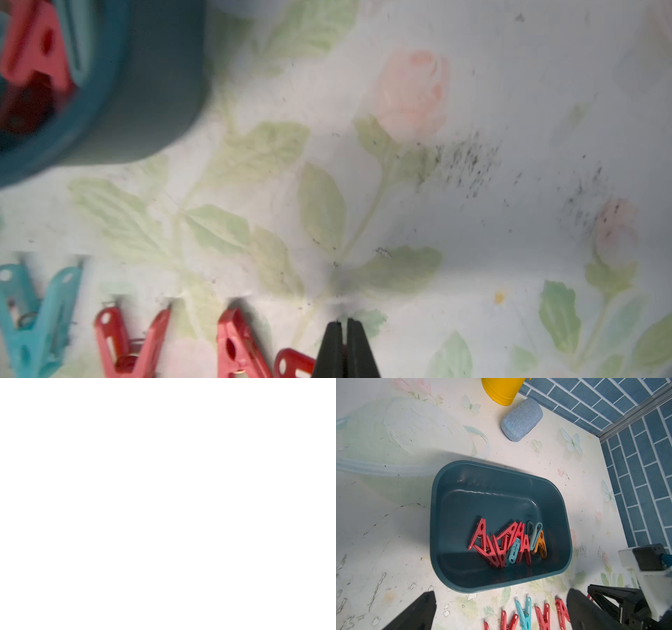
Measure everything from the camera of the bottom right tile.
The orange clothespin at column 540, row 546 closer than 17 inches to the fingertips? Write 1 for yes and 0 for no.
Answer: 1
